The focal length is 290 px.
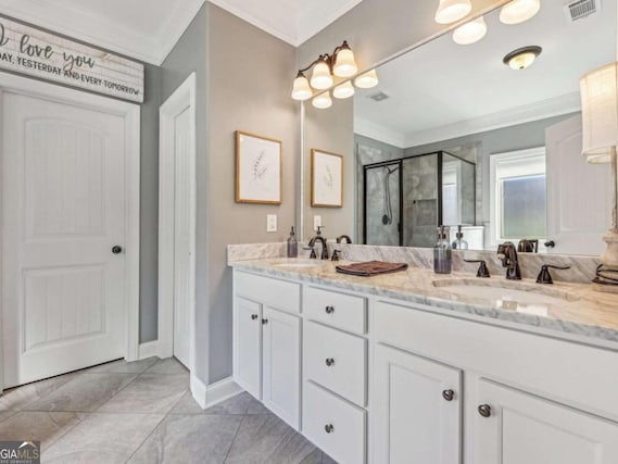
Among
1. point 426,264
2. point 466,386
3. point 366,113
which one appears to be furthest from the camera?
point 366,113

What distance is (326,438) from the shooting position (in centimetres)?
127

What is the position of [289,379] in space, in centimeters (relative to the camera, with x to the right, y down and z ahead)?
(-9, 73, 145)

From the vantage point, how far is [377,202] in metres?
1.81

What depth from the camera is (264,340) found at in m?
1.62

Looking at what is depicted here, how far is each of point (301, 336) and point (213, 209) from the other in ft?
3.13

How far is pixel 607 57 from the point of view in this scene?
3.33 feet

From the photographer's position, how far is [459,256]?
138 centimetres

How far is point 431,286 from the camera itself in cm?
110

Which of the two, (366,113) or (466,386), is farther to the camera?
(366,113)

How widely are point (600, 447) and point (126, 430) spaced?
79.1 inches

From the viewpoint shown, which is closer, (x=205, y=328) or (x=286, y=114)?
(x=205, y=328)

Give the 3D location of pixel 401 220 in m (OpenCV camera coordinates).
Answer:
(0.53, -0.07, 1.66)

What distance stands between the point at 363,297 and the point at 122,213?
7.26 feet

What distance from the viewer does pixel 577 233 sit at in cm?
109

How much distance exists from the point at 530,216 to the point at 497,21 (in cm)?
87

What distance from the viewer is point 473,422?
833 millimetres

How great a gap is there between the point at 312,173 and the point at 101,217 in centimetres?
170

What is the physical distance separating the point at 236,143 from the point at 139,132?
1.12 metres

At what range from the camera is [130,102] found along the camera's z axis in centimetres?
243

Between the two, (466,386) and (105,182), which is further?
(105,182)

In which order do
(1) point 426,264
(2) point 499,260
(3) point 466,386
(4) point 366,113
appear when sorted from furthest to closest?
(4) point 366,113, (1) point 426,264, (2) point 499,260, (3) point 466,386

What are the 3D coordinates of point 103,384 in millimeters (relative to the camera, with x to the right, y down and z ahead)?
(-1439, 1069, 2100)
